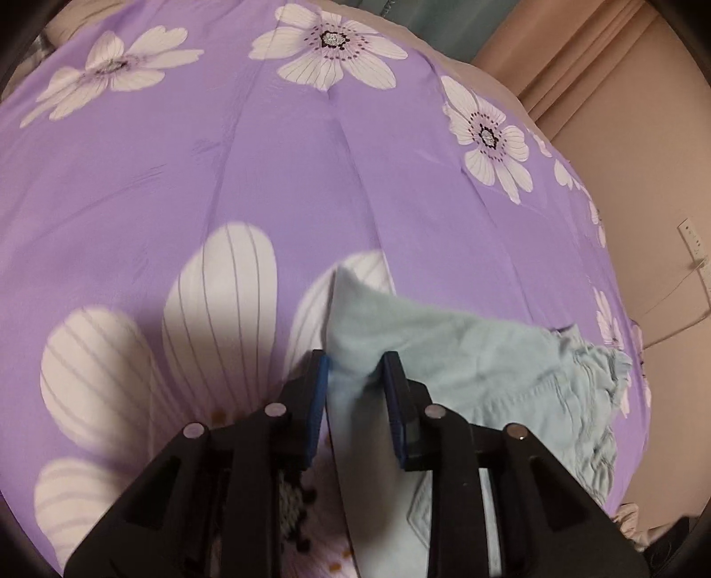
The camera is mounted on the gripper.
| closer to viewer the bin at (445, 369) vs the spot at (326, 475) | not in the image |
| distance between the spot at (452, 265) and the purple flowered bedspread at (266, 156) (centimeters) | 15.1 |
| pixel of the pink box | pink box not found |
